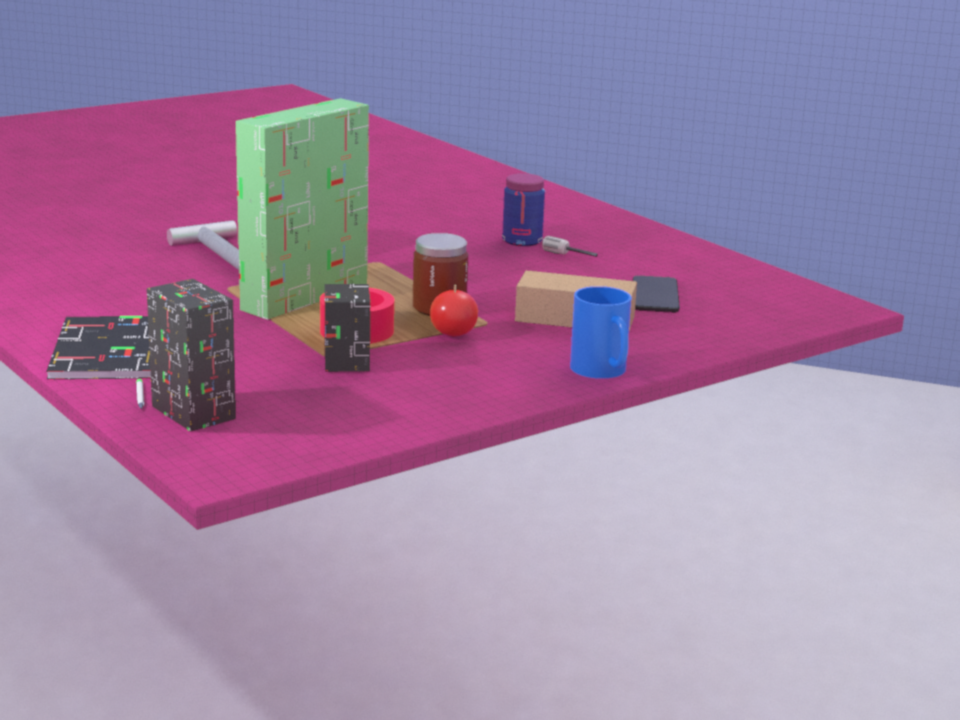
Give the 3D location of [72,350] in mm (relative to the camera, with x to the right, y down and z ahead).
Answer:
(-540, -13, 2113)

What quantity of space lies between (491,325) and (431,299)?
0.308 ft

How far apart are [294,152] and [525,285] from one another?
14.85 inches

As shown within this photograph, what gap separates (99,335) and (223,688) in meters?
1.022

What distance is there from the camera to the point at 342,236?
2.349m

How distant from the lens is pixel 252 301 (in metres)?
2.281

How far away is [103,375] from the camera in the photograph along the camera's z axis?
2058 mm

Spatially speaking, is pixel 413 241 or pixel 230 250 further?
pixel 413 241

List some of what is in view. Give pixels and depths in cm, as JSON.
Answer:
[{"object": "screwdriver", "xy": [562, 246], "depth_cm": 258.8}, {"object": "phone", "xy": [656, 294], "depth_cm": 241.3}]

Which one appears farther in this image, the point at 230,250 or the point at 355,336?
the point at 230,250

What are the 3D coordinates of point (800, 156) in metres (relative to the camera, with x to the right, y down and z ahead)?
(0.877, -0.557, 4.367)

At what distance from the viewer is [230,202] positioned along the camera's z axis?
2.814m

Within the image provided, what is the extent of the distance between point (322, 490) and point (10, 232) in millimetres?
1041

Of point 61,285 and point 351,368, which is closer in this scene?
point 351,368

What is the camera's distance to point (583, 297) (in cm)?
214.1

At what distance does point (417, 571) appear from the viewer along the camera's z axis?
11.123 feet

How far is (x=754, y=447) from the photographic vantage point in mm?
4036

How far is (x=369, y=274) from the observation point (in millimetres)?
2471
